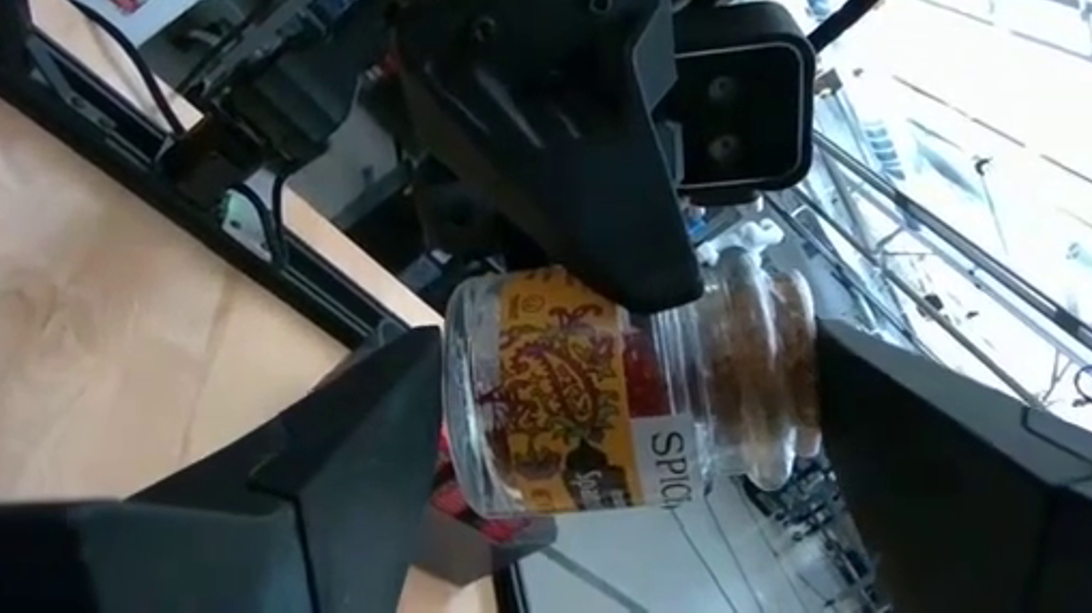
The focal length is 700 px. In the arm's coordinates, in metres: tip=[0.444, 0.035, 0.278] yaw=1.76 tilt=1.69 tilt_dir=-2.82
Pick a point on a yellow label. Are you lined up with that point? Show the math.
Yellow label: pixel (563, 427)
Where the gripper would land, going straight down: (620, 347)
Gap right in the picture ≈ 0.001 m
Gap up in the picture ≈ -0.010 m
Picture right, in the arm's axes = (cos(yaw), sin(yaw)) = (cos(1.76), sin(1.76)) = (-0.188, 0.982)
Picture up, in the arm's axes = (-sin(yaw), cos(yaw)) = (-0.982, -0.188)
Move = gap right × picture right + gap up × picture up = 0.001 × (-0.188, 0.982) + (-0.010) × (-0.982, -0.188) = (0.010, 0.003) m
Goal = tip + move = (0.444, 0.035) + (0.010, 0.003) = (0.454, 0.038) m
Length of the move = √(0.010² + 0.003²) = 0.010 m
Lined up (within 0.02 m)? 0.010 < 0.02, so yes
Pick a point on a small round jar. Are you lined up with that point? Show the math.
Small round jar: pixel (616, 406)
Where the gripper would land, going straight down: (620, 347)
Gap right in the picture ≈ 0.003 m
Gap up in the picture ≈ -0.011 m
Picture right, in the arm's axes = (cos(yaw), sin(yaw)) = (cos(1.76), sin(1.76)) = (-0.188, 0.982)
Picture up, in the arm's axes = (-sin(yaw), cos(yaw)) = (-0.982, -0.188)
Move = gap right × picture right + gap up × picture up = 0.003 × (-0.188, 0.982) + (-0.011) × (-0.982, -0.188) = (0.010, 0.005) m
Goal = tip + move = (0.444, 0.035) + (0.010, 0.005) = (0.454, 0.040) m
Length of the move = √(0.010² + 0.005²) = 0.011 m
Lined up (within 0.02 m)? 0.011 < 0.02, so yes
